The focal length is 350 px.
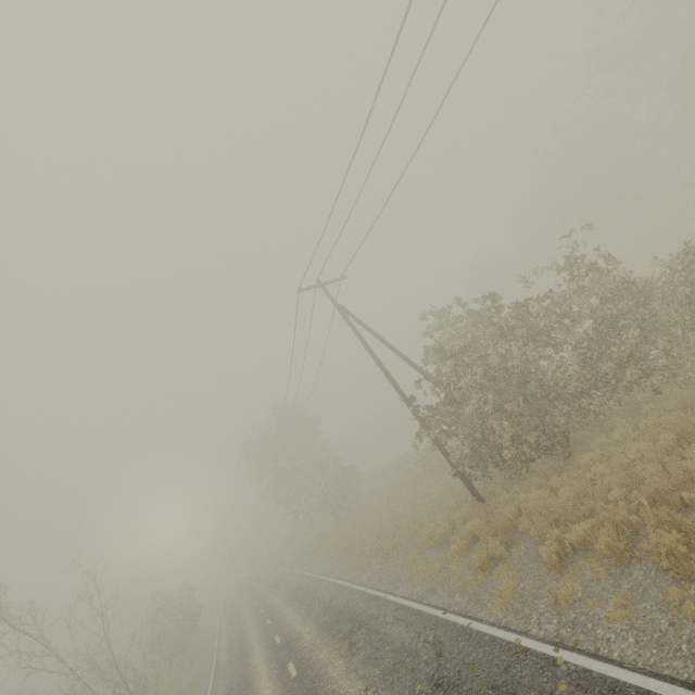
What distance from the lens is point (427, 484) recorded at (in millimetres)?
22500

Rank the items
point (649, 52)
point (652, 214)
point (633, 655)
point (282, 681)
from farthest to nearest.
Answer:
point (652, 214), point (649, 52), point (282, 681), point (633, 655)

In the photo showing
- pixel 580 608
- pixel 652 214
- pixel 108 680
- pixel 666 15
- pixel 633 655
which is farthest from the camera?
pixel 652 214

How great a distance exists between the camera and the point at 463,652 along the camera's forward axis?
7.13 metres

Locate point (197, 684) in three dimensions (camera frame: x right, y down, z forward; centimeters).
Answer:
(-872, 1956, 2016)

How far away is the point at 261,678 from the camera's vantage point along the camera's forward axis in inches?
529

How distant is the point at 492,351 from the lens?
1341 cm

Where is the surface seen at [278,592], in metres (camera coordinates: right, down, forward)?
(-5.20, 18.48, 26.22)

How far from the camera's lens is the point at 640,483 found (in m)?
8.33

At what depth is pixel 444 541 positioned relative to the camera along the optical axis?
13422 millimetres

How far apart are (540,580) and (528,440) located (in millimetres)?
4798

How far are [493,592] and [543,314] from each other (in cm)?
909

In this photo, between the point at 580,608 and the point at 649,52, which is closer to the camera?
the point at 580,608

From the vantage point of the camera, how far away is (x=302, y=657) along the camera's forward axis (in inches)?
487

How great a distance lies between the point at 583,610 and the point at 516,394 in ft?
26.5

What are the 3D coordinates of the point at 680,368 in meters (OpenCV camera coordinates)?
(10.80, 0.69, 11.27)

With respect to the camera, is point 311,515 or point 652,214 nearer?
point 652,214

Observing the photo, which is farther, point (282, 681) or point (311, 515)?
point (311, 515)
